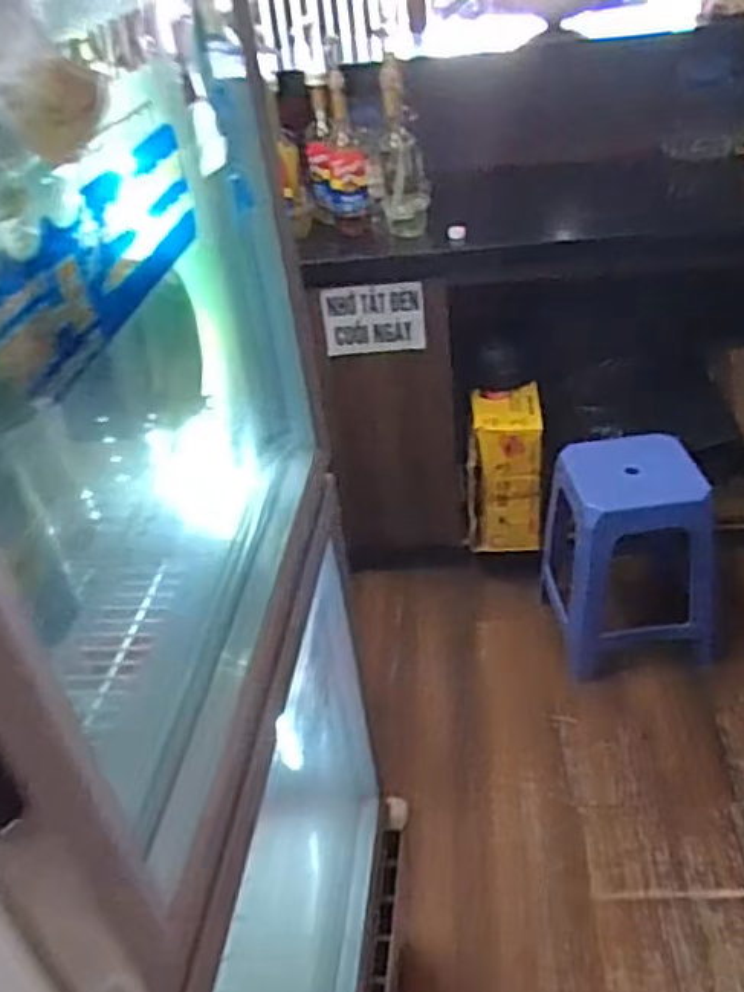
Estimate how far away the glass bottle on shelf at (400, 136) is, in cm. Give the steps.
Endpoints: (394, 56), (403, 239)
True span ≈ 38.4 cm
Span in the image = √((403 - 394)² + (239 - 56)²) = 183 px
Focal length ≈ 870 px
Depth = focal length × true span / span in the image = 870 × 38.4 / 183 = 182.6 cm
